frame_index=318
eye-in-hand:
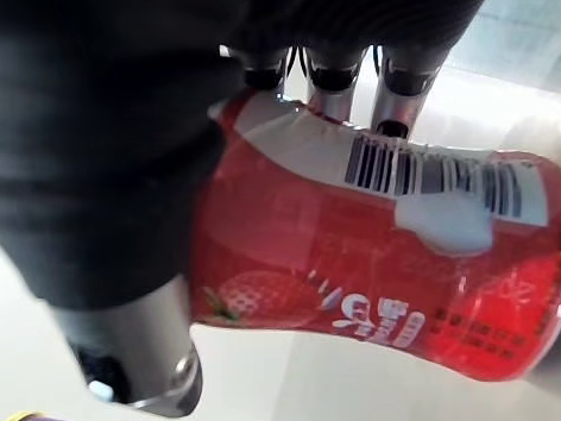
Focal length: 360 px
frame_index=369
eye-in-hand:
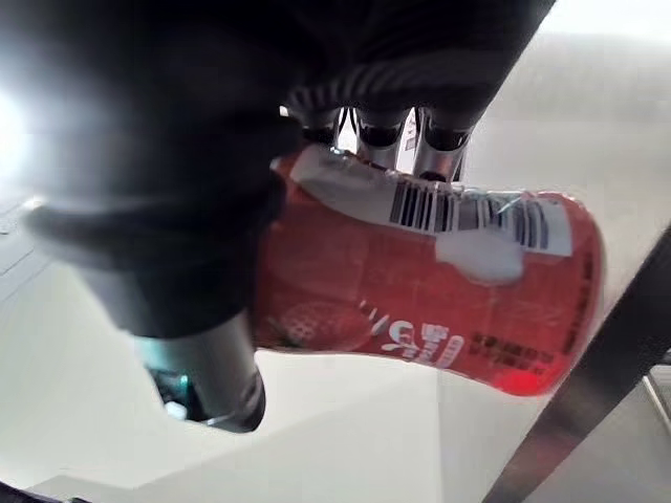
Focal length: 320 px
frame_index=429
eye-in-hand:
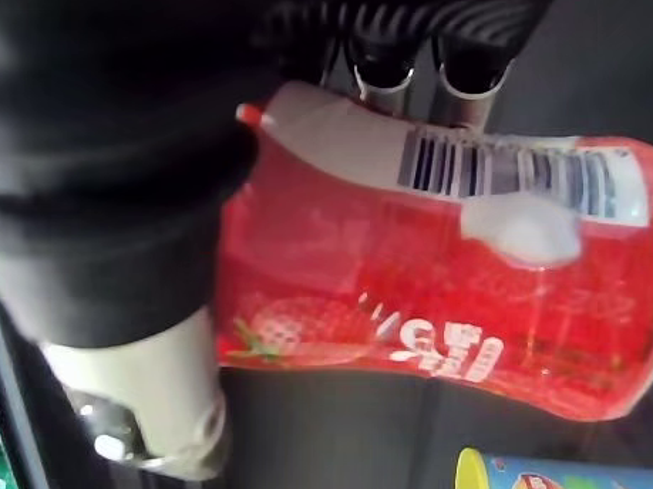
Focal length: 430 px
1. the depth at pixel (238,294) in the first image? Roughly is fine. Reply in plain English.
The depth of pixel (238,294) in the first image is 13 cm.
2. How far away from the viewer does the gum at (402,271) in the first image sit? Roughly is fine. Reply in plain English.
The z-distance from the camera to the gum at (402,271) in the first image is 13 cm.
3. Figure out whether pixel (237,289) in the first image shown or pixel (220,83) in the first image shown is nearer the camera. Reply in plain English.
Pixel (220,83) in the first image shown and pixel (237,289) in the first image shown differ in depth, and the closer of them is pixel (220,83) in the first image shown.
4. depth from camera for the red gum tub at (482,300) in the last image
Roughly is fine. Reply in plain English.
Looking through the camera, the red gum tub at (482,300) in the last image is about 9 cm away.
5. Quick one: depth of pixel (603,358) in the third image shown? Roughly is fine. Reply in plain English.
Pixel (603,358) in the third image shown sits 9 cm from the camera.
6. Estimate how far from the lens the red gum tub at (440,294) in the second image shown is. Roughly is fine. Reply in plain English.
The red gum tub at (440,294) in the second image shown lies at roughly 8 cm from the camera.
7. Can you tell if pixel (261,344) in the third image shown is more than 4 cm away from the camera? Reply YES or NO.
YES.
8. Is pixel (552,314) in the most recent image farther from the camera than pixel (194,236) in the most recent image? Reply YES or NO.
YES.
